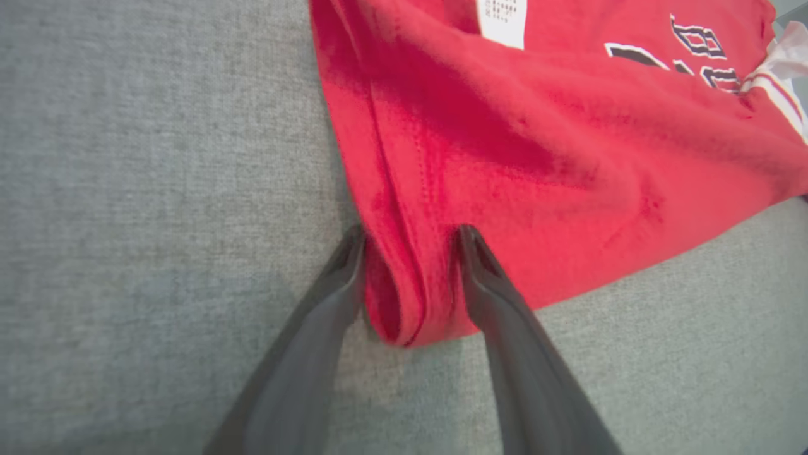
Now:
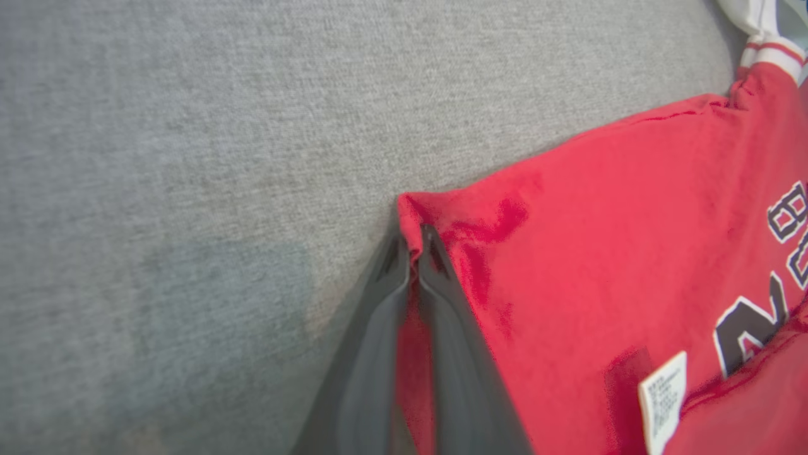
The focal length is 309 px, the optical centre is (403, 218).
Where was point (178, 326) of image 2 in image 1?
[262, 64]
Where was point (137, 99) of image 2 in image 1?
out of view
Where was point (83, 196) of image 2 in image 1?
out of view
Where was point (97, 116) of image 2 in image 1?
out of view
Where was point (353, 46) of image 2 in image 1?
out of view
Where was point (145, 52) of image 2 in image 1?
out of view
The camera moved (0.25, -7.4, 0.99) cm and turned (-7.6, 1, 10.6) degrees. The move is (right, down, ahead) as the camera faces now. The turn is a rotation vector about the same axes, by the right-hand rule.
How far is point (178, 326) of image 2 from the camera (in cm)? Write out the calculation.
Same point in image 1: (262, 64)
Lens distortion: small
Without the rotation = (262, 64) rotated by (7.6, -1, -10.6) degrees = (212, 40)
Shift in y = 40 − 326 = -286 px
Pixels from centre = 40 − 218 = -178 px
Depth = (focal length × move down − pixels from centre × move ahead) / shift = (309 × (-7.4) − (-178) × 0.99) / (-286) = (-2286.6 − (-176.22)) / (-286) = -2110.38 / (-286) = 7.4 cm
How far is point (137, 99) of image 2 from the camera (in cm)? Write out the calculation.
Same point in image 1: out of view, so can't triangulate
Estimated depth ≈ 7.5 cm
